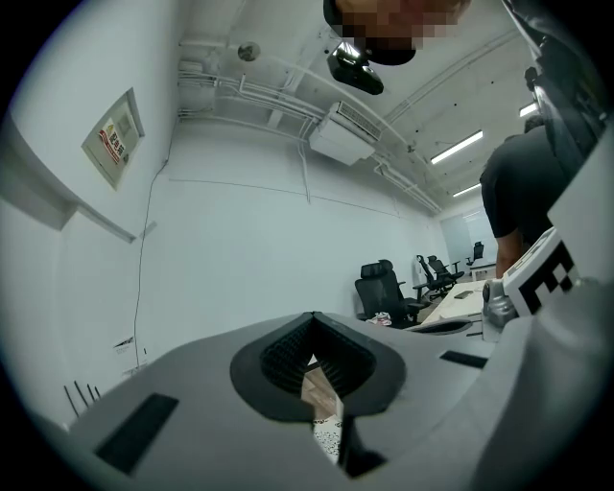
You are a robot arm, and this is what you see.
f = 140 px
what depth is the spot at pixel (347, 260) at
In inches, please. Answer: That's 74.0 inches.
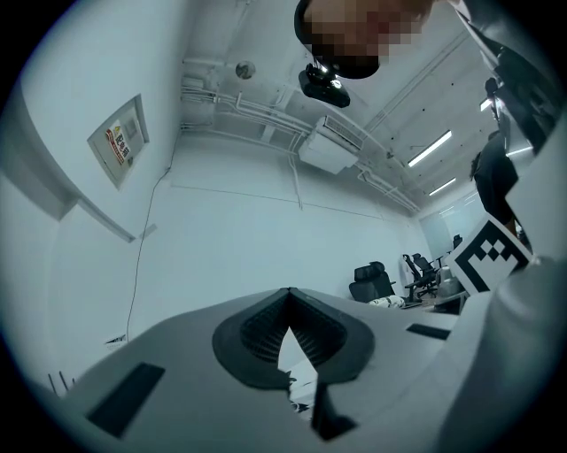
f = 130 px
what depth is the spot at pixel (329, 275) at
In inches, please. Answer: That's 58.4 inches.
